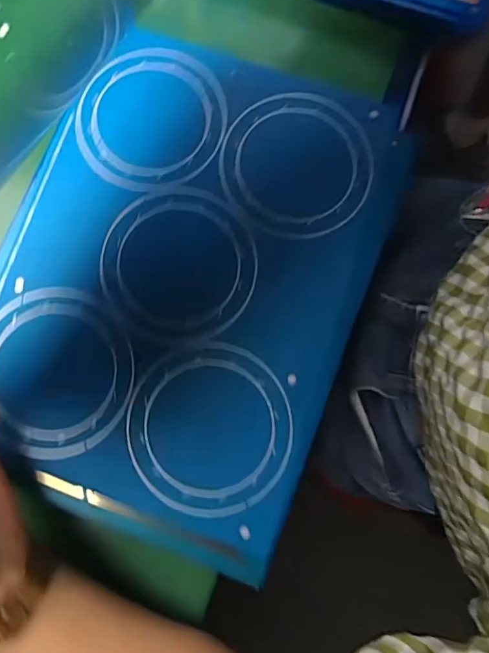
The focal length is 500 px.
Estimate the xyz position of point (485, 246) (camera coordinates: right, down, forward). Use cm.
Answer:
(17.4, -6.2, 39.1)

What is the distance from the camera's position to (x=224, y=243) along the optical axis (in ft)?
1.062

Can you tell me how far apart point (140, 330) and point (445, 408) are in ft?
0.621

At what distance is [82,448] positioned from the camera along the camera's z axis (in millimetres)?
301

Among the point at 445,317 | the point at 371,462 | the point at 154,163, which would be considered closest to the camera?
the point at 154,163

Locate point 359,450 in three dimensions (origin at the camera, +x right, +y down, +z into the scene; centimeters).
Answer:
(9.9, 11.0, 47.8)

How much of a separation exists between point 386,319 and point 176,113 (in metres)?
0.244

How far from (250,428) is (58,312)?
0.141 meters

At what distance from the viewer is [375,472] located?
1.575 feet

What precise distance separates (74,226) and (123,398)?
117 mm

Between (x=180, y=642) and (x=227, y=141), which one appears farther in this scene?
(x=227, y=141)

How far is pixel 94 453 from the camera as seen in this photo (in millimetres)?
301

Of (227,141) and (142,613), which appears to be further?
(227,141)

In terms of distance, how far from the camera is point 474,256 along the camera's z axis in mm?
390

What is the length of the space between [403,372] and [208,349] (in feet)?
0.640

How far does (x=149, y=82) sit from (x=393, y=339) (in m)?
0.282

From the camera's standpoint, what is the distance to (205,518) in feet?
1.001

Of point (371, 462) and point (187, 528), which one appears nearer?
point (187, 528)

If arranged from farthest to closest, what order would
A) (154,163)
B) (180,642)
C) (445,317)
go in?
1. (445,317)
2. (154,163)
3. (180,642)

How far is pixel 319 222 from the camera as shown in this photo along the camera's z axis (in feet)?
1.085

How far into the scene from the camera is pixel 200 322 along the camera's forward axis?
0.315 meters

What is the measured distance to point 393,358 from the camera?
439 mm

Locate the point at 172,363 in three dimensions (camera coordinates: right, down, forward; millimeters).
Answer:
(-48, 21, 312)
